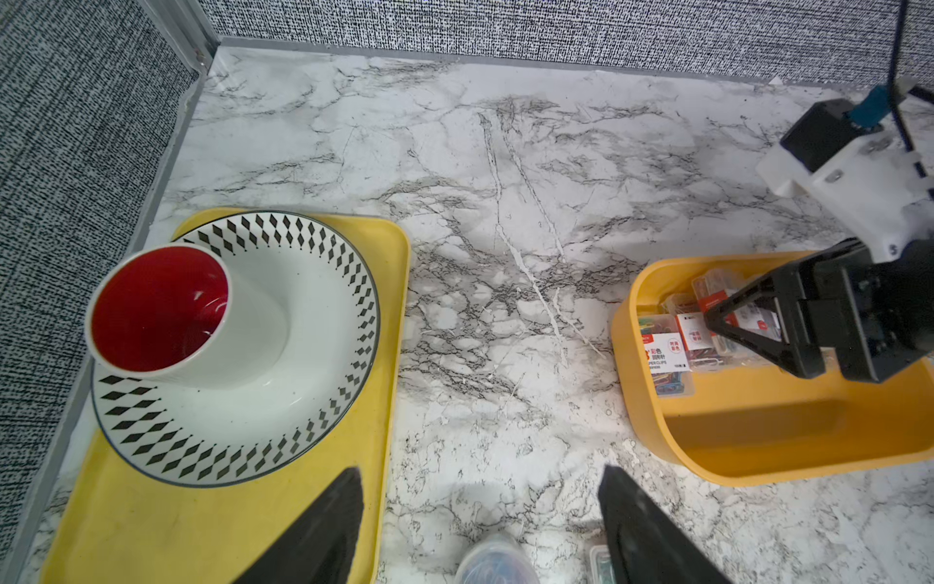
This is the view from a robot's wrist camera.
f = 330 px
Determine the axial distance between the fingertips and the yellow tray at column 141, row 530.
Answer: About 7.5 centimetres.
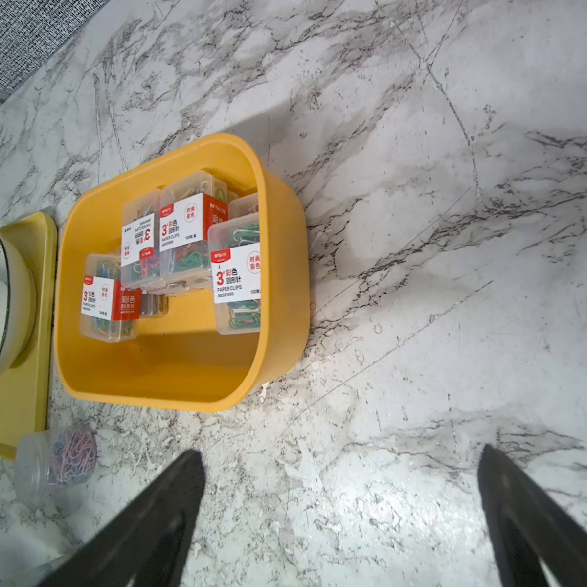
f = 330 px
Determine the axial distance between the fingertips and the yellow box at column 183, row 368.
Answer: About 17.2 centimetres.
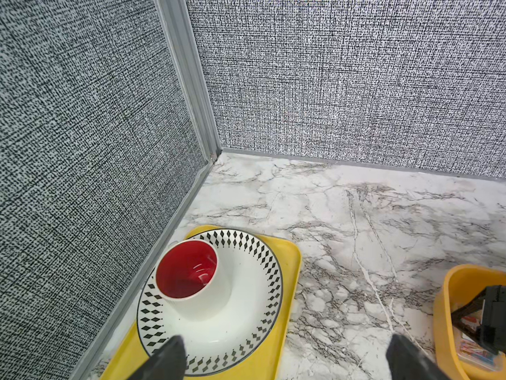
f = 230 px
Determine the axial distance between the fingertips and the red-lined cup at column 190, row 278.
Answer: About 20.2 centimetres.
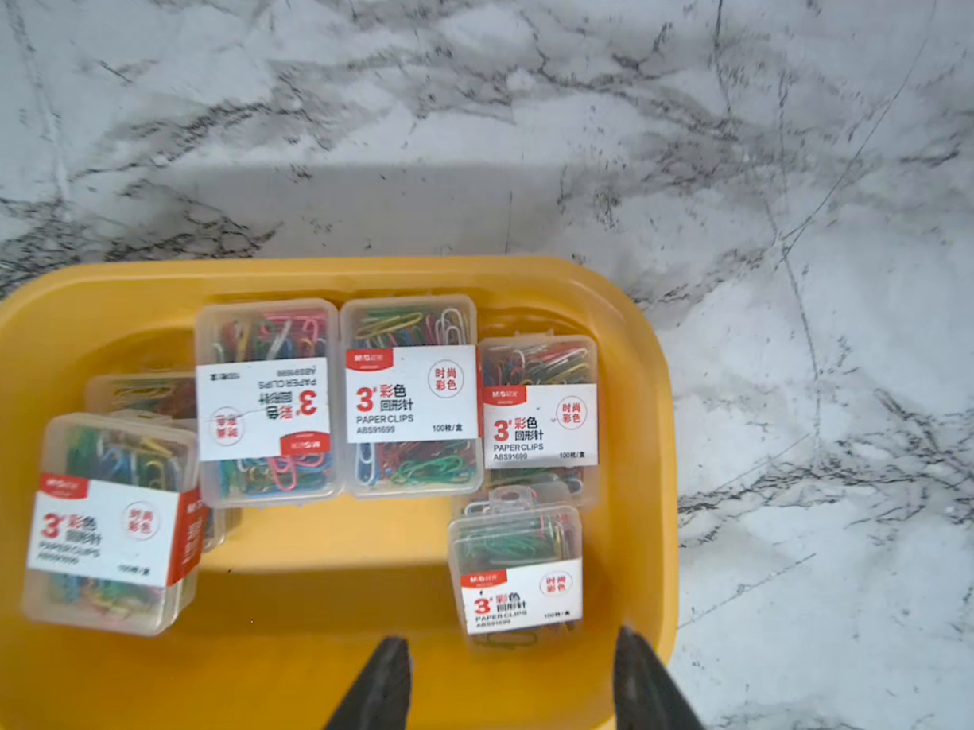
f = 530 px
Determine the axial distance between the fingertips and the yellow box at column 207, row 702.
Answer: About 6.9 centimetres.
